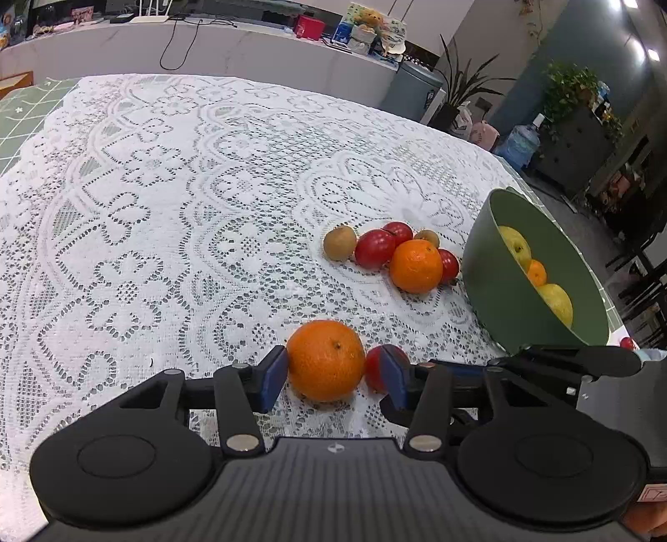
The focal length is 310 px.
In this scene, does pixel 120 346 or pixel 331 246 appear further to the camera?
pixel 331 246

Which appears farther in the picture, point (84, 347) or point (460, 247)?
point (460, 247)

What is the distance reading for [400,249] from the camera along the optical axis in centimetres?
24.8

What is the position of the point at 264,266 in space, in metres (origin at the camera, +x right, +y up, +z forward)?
(-0.051, 0.009, 0.223)

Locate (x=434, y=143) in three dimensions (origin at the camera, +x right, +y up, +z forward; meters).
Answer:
(0.189, 0.256, 0.533)

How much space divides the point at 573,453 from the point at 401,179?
1.239ft

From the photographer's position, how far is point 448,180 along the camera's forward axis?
445 mm

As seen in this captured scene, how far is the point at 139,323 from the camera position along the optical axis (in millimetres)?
161

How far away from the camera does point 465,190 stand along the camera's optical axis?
1.455ft

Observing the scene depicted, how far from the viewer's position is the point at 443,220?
0.356m

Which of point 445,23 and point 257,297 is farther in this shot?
point 445,23

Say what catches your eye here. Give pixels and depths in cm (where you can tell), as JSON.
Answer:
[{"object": "green bowl", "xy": [491, 292], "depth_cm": 23.5}, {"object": "lace tablecloth", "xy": [167, 209]}, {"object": "red fruit", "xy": [372, 368]}]

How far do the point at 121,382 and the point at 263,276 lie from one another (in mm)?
121

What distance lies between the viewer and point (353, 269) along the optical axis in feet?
0.831

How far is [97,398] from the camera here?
0.411 feet

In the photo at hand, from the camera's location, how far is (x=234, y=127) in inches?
12.53

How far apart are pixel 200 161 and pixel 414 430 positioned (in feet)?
0.953

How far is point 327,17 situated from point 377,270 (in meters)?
1.866
